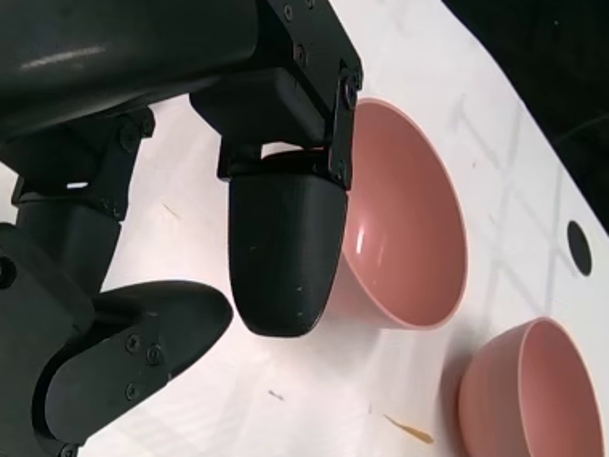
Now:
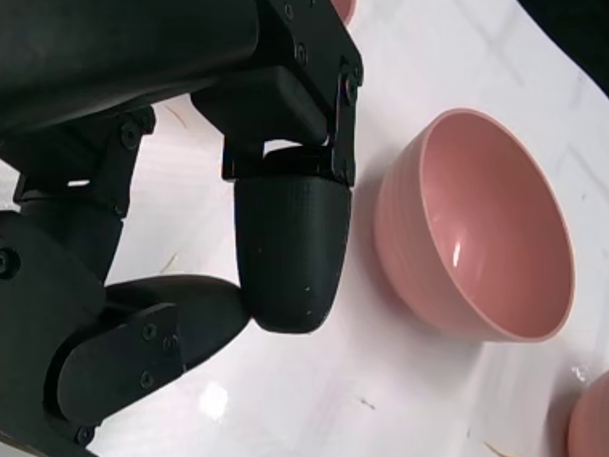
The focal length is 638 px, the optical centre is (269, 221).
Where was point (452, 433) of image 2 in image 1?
[355, 411]
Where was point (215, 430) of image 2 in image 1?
[126, 444]
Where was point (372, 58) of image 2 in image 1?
hidden
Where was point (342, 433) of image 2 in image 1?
[252, 428]
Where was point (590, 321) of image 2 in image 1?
[478, 286]
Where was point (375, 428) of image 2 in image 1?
[284, 418]
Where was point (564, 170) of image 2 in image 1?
[457, 140]
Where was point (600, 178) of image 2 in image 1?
[488, 145]
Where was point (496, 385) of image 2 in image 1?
[394, 359]
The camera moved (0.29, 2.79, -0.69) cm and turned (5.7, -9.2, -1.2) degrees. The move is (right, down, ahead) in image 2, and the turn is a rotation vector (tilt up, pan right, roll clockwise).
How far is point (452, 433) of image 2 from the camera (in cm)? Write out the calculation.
Same point in image 1: (355, 411)
Lens distortion: small
Corrected for the turn = (355, 411) rotated by (-5.7, 9.2, 1.2) degrees = (463, 494)
Parallax in y = 494 − 433 = 61 px
Pixels from centre = 494 − 221 = 273 px
Depth = (focal length × move down − pixels from centre × move ahead) ÷ parallax = (638 × 2.79 − 273 × (-0.69)) ÷ 61 = (1780.02 − (-188.37)) ÷ 61 = 1968.39 ÷ 61 = 32.3 cm
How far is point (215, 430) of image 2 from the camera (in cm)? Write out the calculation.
Same point in image 1: (126, 444)
Lens distortion: small
Corrected for the turn = (126, 444) rotated by (-5.7, 9.2, 1.2) degrees = (222, 510)
Parallax in y = 510 − 430 = 80 px
Pixels from centre = 510 − 221 = 289 px
Depth = (focal length × move down − pixels from centre × move ahead) ÷ parallax = (638 × 2.79 − 289 × (-0.69)) ÷ 80 = (1780.02 − (-199.41)) ÷ 80 = 1979.43 ÷ 80 = 24.7 cm
